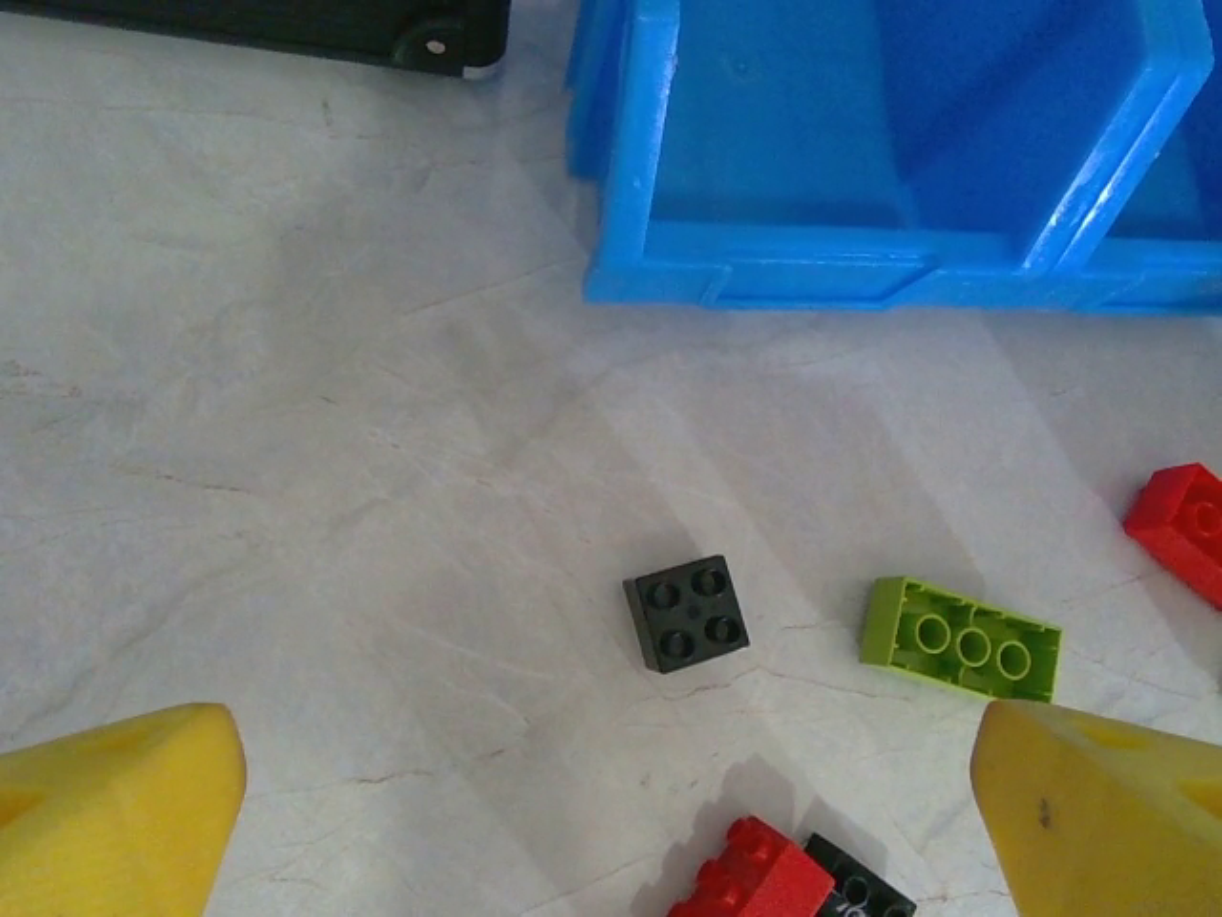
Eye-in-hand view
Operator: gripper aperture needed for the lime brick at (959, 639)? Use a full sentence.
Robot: The real-world width of the lime brick at (959, 639) is close to 3.0 cm.
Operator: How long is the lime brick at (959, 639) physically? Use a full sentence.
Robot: The overall length of the lime brick at (959, 639) works out to 6.9 cm.
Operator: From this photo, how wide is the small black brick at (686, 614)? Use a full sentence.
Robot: The breadth of the small black brick at (686, 614) is about 3.4 cm.
